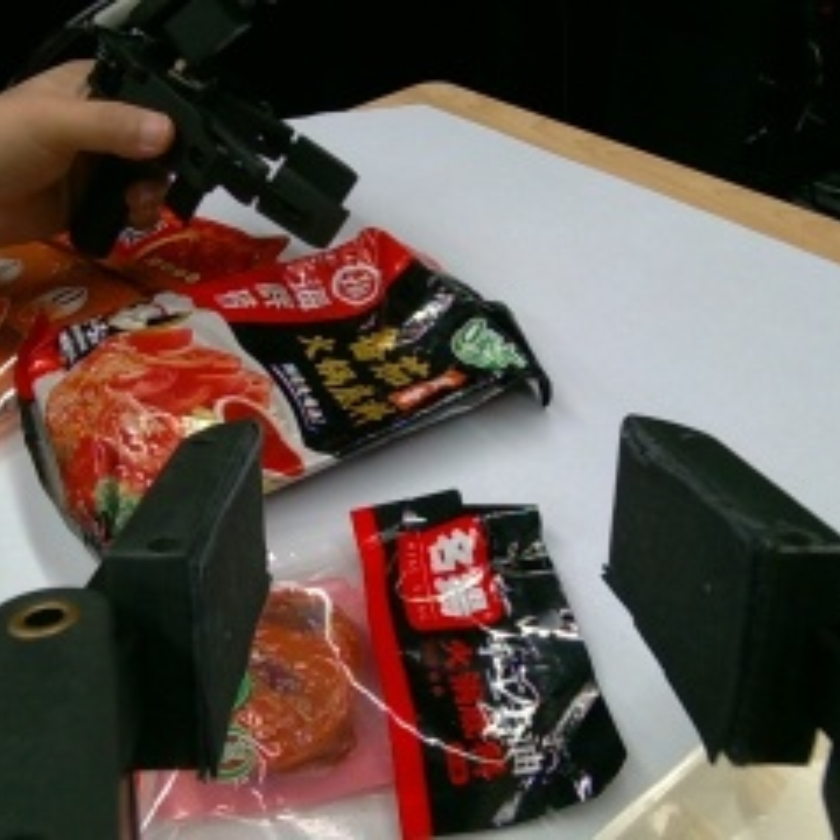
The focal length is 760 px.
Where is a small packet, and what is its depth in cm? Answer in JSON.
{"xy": [505, 740], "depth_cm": 22.3}
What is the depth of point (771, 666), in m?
0.071
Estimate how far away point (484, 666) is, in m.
0.240
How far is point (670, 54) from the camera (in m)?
1.462
